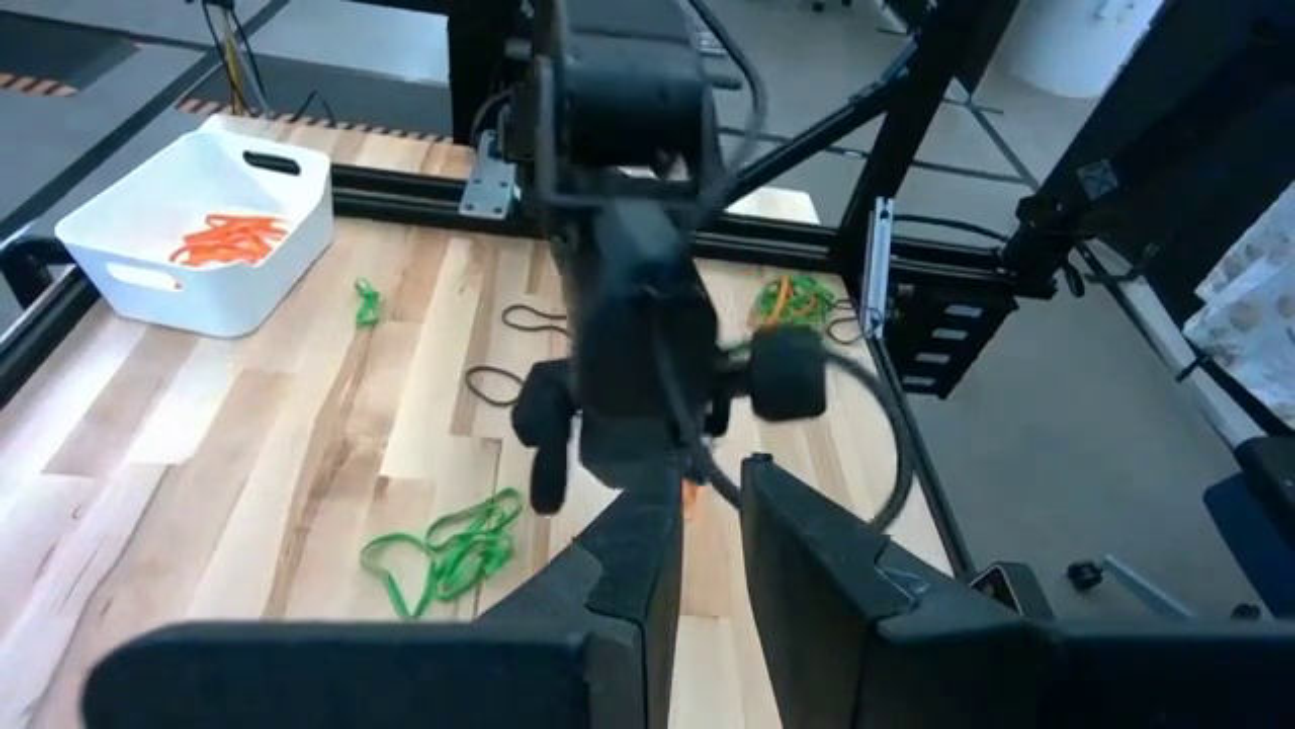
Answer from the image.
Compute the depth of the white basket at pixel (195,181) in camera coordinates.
approx. 630 mm
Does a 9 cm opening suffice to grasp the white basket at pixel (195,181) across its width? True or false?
false
